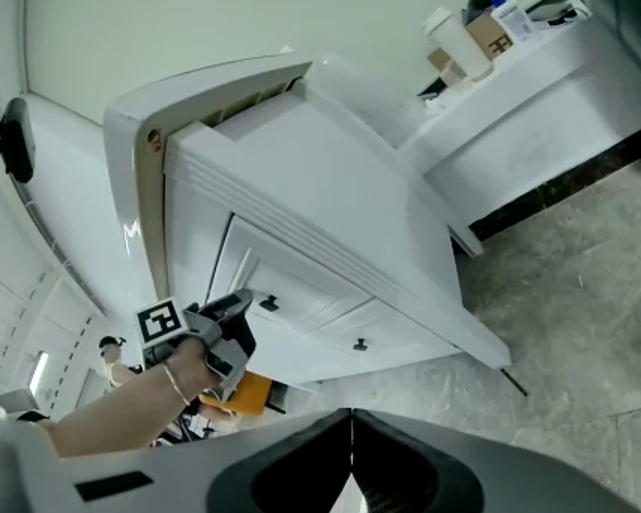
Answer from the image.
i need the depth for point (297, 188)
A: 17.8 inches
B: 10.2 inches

B: 10.2 inches

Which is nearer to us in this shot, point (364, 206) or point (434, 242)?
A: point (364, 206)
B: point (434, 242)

A: point (364, 206)

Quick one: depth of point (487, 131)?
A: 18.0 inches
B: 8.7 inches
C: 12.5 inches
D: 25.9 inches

A: 18.0 inches

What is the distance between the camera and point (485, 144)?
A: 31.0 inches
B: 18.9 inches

B: 18.9 inches

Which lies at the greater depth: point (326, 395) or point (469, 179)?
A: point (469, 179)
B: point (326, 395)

B: point (326, 395)

